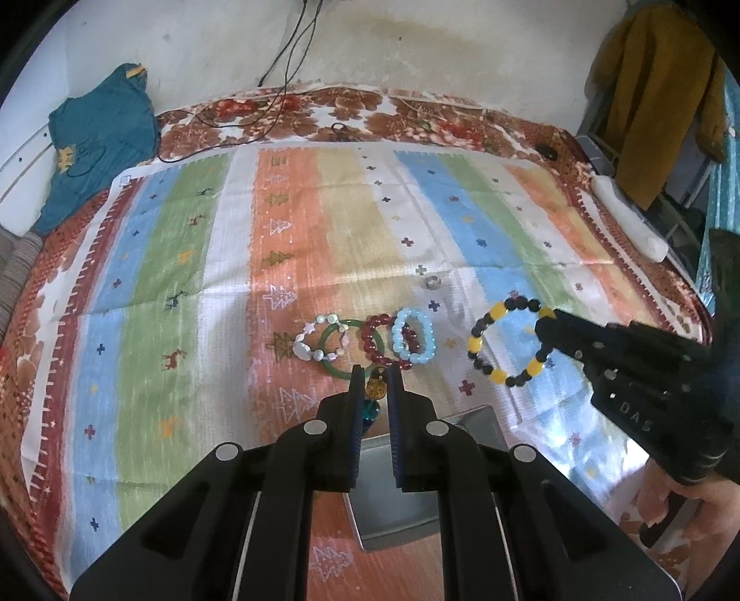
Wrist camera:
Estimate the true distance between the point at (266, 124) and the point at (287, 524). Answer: 81.9 centimeters
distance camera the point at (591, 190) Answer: 78.2 centimeters
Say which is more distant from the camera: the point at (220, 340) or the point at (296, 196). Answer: The point at (296, 196)
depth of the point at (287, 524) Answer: 4.2 centimeters
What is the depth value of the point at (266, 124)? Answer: 60.7 centimeters
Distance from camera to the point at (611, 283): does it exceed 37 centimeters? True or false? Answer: True
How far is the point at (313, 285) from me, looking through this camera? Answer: 35.6 centimeters
